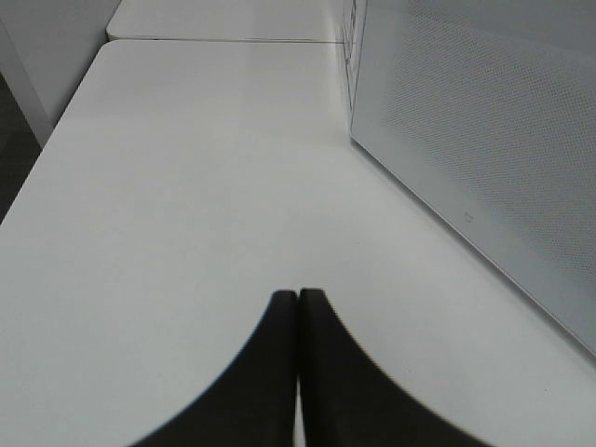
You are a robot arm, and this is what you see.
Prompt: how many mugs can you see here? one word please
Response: zero

Prompt: Next: the spot at pixel x=234, y=101 or the spot at pixel x=20, y=391, which is closer to the camera?
Response: The spot at pixel x=20, y=391

Prompt: What's the z-distance of the white table at x=187, y=187 from the camera?
Response: 49.7 centimetres

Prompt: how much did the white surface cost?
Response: i can't tell the price of the white surface from a photo.

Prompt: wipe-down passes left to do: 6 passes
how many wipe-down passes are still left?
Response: there are 6 passes left to do.

Prompt: Estimate the distance from the camera to the spot at pixel x=443, y=248.
Response: 44.6 centimetres

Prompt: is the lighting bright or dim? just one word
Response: bright

Prompt: Which is nearest the camera out of the spot at pixel x=206, y=364 and the spot at pixel x=237, y=429?
Response: The spot at pixel x=237, y=429

